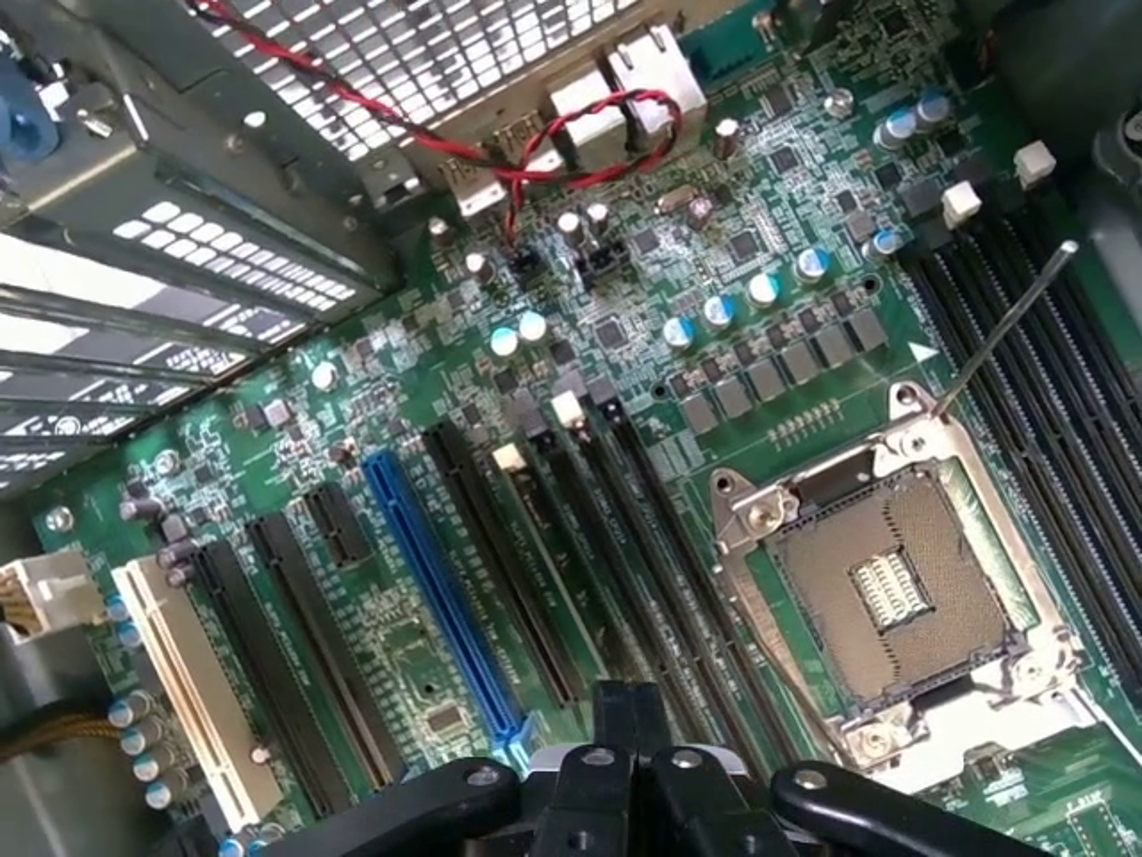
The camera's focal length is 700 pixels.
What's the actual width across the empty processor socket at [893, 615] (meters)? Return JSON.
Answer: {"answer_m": 0.05}
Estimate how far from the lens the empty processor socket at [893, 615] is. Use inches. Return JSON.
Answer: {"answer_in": 8}
